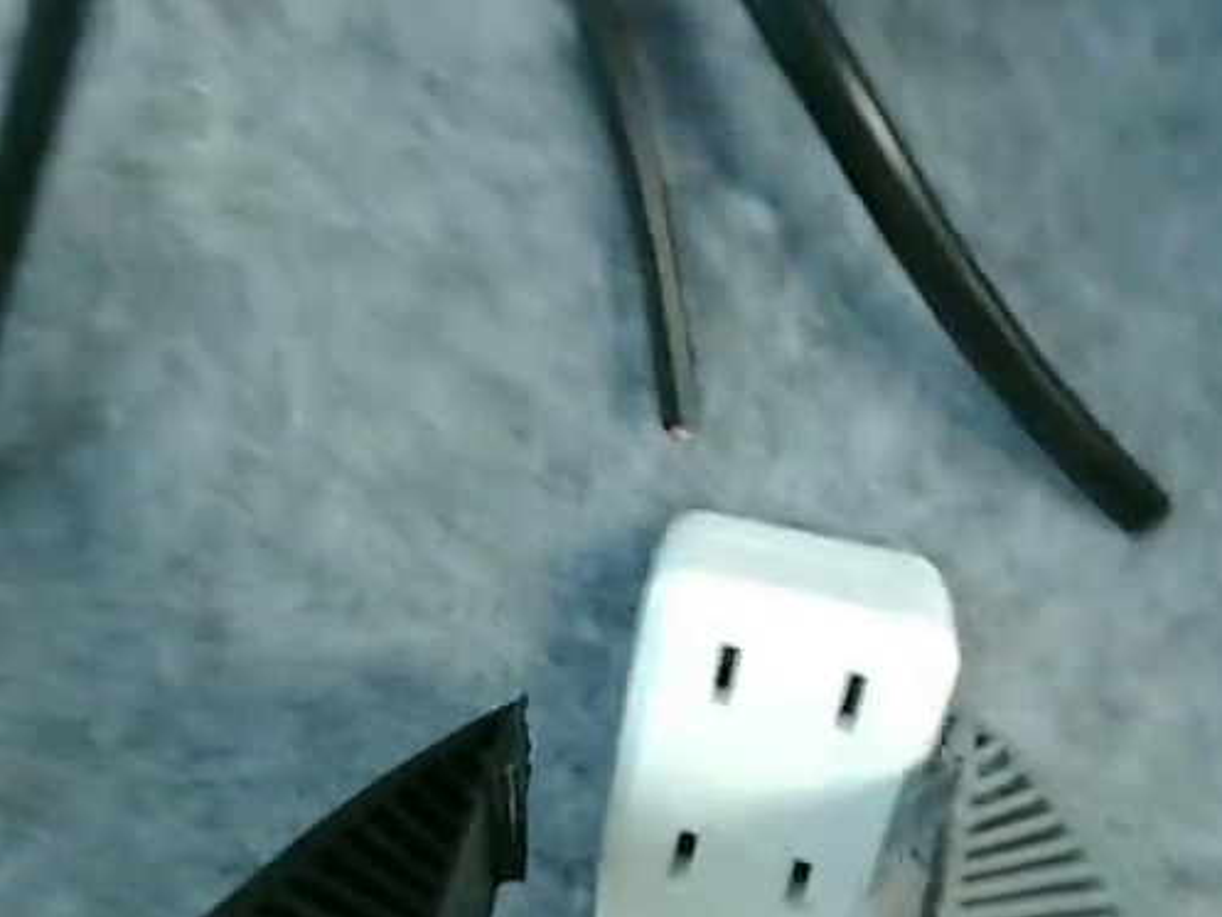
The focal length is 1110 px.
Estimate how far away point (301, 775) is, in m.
0.157
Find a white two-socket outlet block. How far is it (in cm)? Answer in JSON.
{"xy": [797, 655], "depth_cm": 11.1}
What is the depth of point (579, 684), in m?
0.141
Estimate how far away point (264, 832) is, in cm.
16.3
